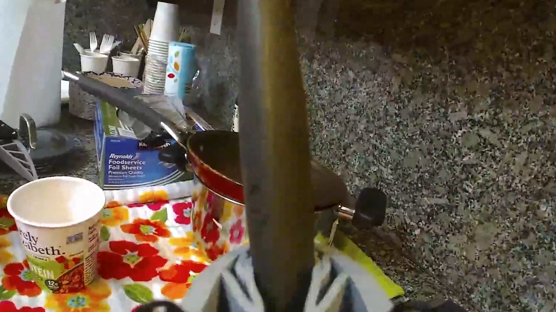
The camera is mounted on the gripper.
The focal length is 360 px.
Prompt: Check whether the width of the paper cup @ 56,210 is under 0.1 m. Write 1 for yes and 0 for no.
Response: 1

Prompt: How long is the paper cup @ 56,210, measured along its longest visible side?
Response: 0.114 m

